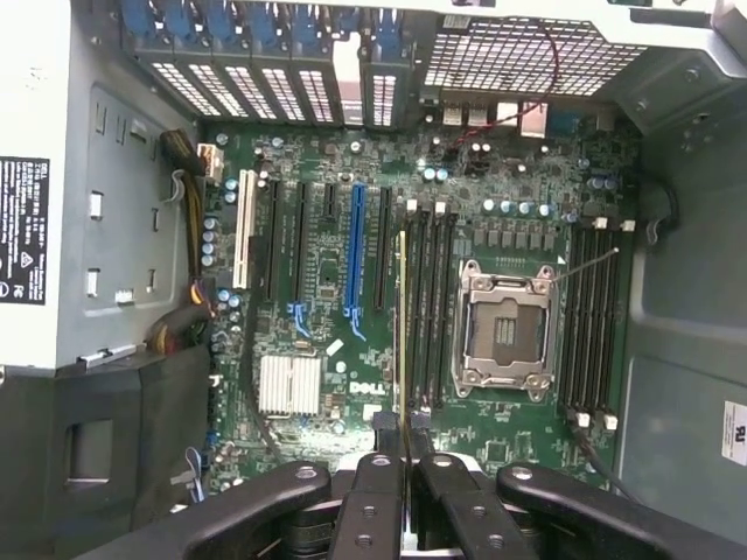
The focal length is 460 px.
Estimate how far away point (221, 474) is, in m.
0.350
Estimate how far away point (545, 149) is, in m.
0.332
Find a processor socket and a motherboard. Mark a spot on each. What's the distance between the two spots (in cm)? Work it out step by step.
Processor socket: at (504, 329), depth: about 34.2 cm
Motherboard: at (445, 261), depth: about 34.2 cm
Difference across the image: about 6.7 cm
Depth difference = 34.2 - 34.2 = 0.0 cm
Total distance = sqrt(difference across the image^2 + depth difference^2) = sqrt(6.7^2 + 0.0^2) = 6.7 cm
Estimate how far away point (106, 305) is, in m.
0.240
